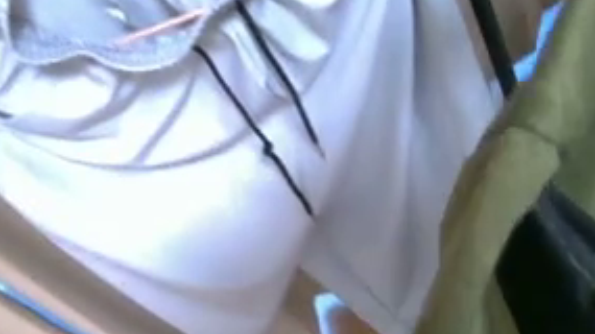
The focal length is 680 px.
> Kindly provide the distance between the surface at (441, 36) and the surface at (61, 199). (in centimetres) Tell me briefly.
Taking depth into account, the surface at (441, 36) and the surface at (61, 199) are 29.5 centimeters apart.
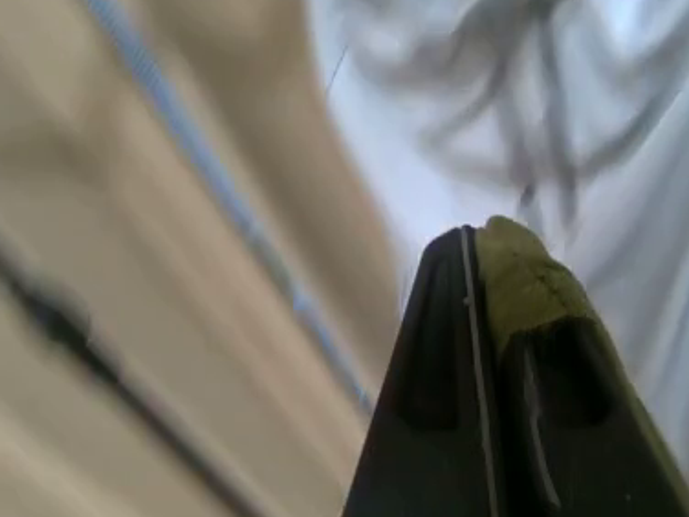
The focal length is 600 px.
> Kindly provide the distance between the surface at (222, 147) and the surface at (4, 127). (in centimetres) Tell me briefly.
Taking depth into account, the surface at (222, 147) and the surface at (4, 127) are 19.0 centimeters apart.
